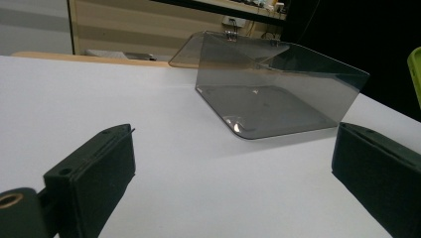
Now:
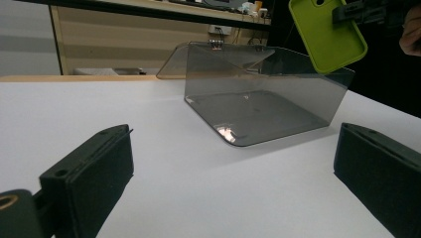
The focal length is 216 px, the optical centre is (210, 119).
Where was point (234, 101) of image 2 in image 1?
[246, 94]
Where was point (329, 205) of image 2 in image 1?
[330, 203]
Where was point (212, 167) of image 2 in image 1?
[219, 156]
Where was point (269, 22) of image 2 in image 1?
[284, 17]
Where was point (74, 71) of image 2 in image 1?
[86, 52]
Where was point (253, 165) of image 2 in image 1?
[259, 158]
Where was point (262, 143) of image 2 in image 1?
[269, 138]
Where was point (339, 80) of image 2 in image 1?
[351, 83]
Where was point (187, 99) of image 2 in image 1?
[197, 89]
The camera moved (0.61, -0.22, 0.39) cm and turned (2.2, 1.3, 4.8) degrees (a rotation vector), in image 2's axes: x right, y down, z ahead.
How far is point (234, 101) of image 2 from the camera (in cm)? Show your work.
Match in image 1: (246, 94)
Lens distortion: small
Corrected for the turn = (246, 94) rotated by (-2.2, -1.3, -4.8) degrees = (239, 100)
Shift in x = 239 − 234 = 5 px, too small to triangulate
Estimated depth ≈ 25.8 cm
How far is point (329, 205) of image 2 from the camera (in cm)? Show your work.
Match in image 1: (330, 203)
Lens distortion: small
Corrected for the turn = (330, 203) rotated by (-2.2, -1.3, -4.8) degrees = (332, 201)
Shift in y = 201 − 205 = -4 px, too small to triangulate
Estimated depth ≈ 21.2 cm
